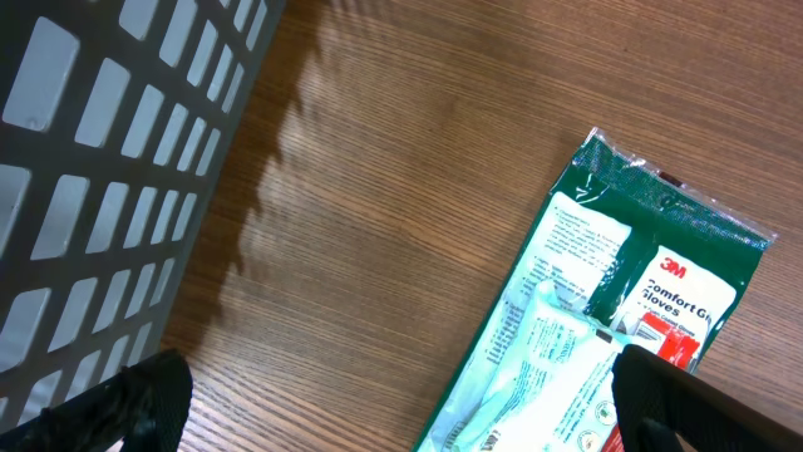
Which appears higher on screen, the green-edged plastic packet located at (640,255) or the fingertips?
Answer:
the green-edged plastic packet located at (640,255)
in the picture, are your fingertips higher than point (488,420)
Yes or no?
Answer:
yes
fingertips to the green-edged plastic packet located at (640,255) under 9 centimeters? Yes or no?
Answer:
no
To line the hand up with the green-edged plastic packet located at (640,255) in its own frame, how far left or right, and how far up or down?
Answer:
14.9 centimeters to the right, then 5.5 centimeters down
